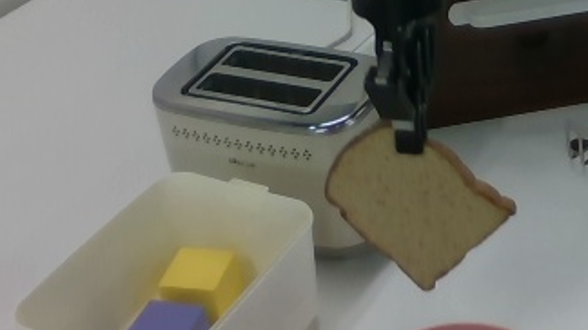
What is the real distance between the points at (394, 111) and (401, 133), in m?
0.035
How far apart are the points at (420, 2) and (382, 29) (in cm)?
3.6
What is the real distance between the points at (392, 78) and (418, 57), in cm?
4.1
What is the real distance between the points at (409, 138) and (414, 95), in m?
0.041
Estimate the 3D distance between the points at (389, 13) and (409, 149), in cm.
13.8
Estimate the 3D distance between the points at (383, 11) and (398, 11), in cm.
1.1
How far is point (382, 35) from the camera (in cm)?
84.2
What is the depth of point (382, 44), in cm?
84.7
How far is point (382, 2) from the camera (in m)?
0.829
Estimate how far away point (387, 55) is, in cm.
84.3
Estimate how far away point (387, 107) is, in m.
0.877
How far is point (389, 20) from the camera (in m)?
0.835
